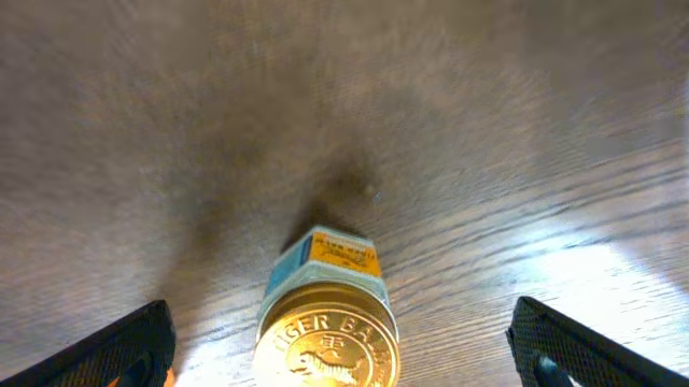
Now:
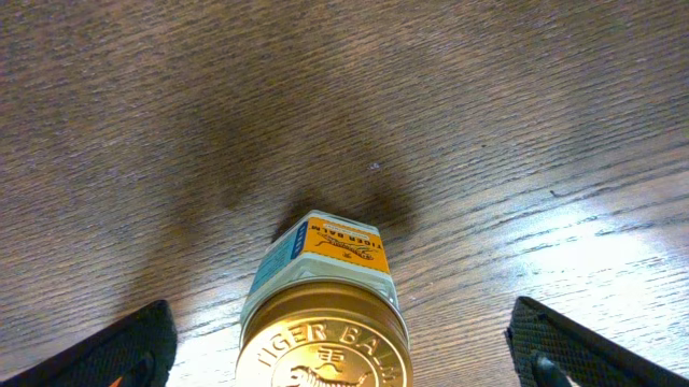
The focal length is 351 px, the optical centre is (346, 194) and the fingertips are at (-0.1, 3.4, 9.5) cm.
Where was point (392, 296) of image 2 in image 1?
[383, 296]
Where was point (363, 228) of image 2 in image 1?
[359, 241]
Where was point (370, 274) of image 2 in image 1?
[365, 278]
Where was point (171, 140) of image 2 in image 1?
[197, 167]
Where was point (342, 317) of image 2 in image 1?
[342, 309]
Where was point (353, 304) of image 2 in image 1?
[351, 299]
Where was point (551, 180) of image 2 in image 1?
[521, 200]
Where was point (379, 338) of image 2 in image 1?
[372, 327]
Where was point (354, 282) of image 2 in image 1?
[352, 283]
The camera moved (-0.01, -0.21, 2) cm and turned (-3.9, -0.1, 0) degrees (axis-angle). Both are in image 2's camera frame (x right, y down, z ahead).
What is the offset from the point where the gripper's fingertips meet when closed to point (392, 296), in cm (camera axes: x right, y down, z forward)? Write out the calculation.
Match in image 1: (383, 296)
Lens distortion: small
Corrected for the turn = (383, 296) rotated by (3.9, 0.1, 0) degrees = (383, 271)
Shift in y = 271 - 296 = -25 px
Pixels from centre = 271 - 194 = 77 px
Depth = (focal length * move down - pixels from centre * move ahead) / shift = (351 * (-0.21) - 77 * 2) / (-25) = (-73.71 - 154) / (-25) = -227.71 / (-25) = 9.1 cm
Right of the camera = (x - centre x) * depth / focal length = (392 - 346) * 9.1 / 351 = 1.2 cm
Down from the camera = (y - centre y) * depth / focal length = (296 - 194) * 9.1 / 351 = 2.6 cm
From the fingertips = (right, down, depth) - fingertips = (1.2, 2.6, 9.1) - (-0.1, 3.4, 9.5) = (1.3, -0.8, -0.4) cm
Between the fingers? yes
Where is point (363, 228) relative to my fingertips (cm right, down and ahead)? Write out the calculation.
Match in image 1: (359, 241)
Lens distortion: small
Corrected for the turn = (359, 241) rotated by (3.9, 0.1, 0) degrees = (360, 217)
Shift in y = 217 - 228 = -11 px
Pixels from centre = 217 - 194 = 23 px
Depth = (focal length * move down - pixels from centre * move ahead) / shift = (351 * (-0.21) - 23 * 2) / (-11) = (-73.71 - 46) / (-11) = -119.71 / (-11) = 10.9 cm
Right of the camera = (x - centre x) * depth / focal length = (363 - 346) * 10.9 / 351 = 0.5 cm
Down from the camera = (y - centre y) * depth / focal length = (228 - 194) * 10.9 / 351 = 1.1 cm
From the fingertips = (right, down, depth) - fingertips = (0.5, 1.1, 10.9) - (-0.1, 3.4, 9.5) = (0.6, -2.3, 1.4) cm
Between the fingers? no
